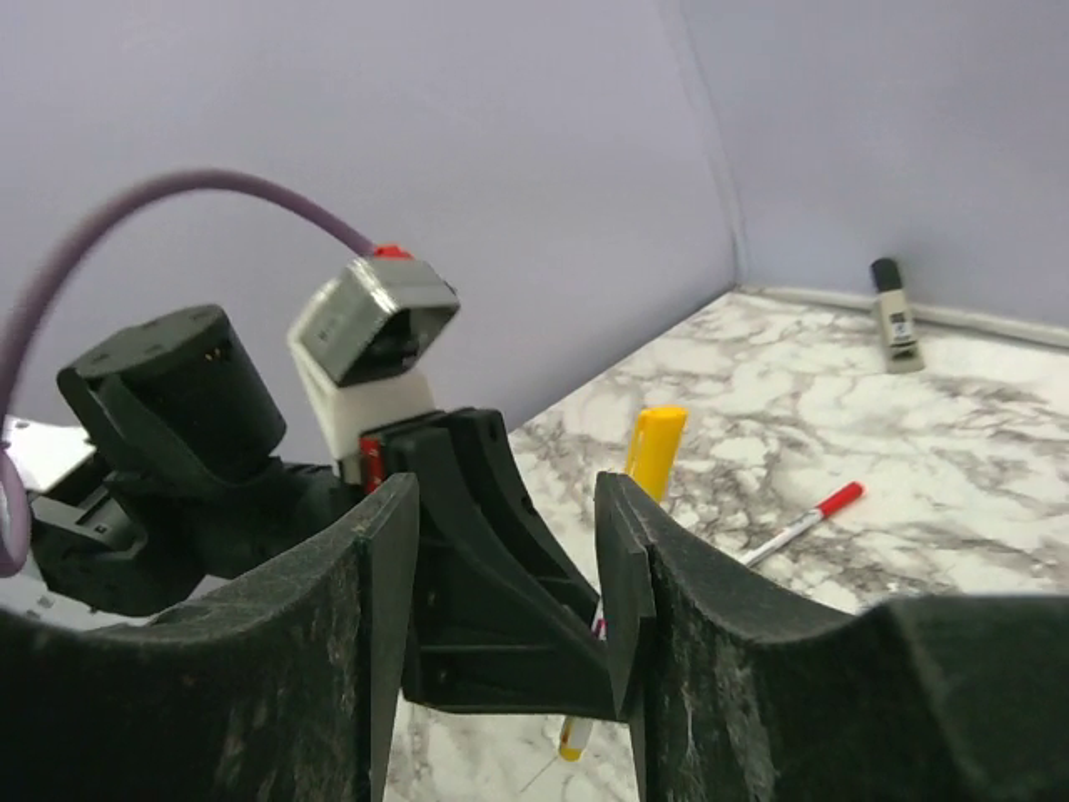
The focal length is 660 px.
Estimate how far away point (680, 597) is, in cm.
7.8
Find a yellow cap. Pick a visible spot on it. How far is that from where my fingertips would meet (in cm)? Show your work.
Where the fingertips would meet: pixel (507, 485), depth ≈ 14.9 cm
Yellow cap: pixel (658, 426), depth ≈ 19.9 cm
Forward = object depth - fingertip depth = 19.9 - 14.9 = 5.0 cm
Right of the fingertips ≈ 4.3 cm
Down from the fingertips ≈ -1.1 cm
Distance = √(forward² + right² + down²) = √(5.0² + 4.3² + (-1.1)²) = 6.7 cm
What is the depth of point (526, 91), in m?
0.724
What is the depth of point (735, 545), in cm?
52.4
